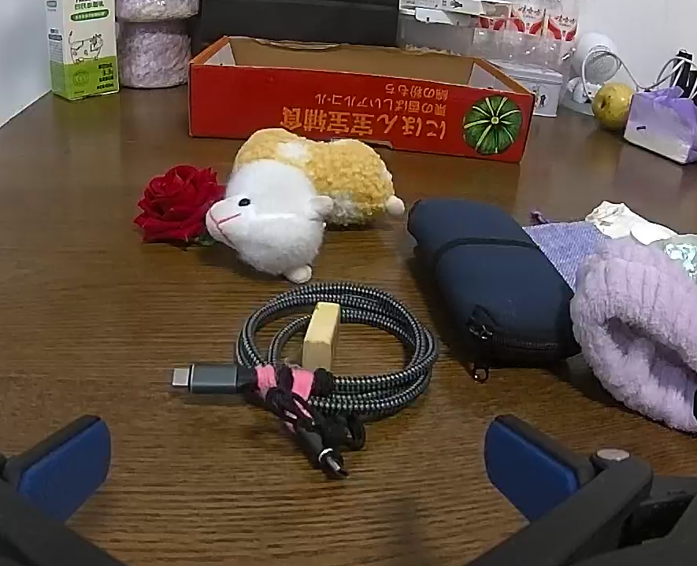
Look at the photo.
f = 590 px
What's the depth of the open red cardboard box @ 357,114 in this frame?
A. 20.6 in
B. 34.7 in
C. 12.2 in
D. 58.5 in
A
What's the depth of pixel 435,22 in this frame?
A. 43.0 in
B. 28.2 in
B
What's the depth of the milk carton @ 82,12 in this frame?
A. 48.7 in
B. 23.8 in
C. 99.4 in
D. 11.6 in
B
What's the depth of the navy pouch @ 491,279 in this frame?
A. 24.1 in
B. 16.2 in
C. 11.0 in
C
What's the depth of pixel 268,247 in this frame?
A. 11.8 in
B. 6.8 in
A
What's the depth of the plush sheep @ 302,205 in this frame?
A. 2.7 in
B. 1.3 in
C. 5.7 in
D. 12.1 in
D
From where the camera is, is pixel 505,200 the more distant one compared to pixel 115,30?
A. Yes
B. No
B
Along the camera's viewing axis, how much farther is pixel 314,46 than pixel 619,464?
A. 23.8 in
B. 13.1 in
A
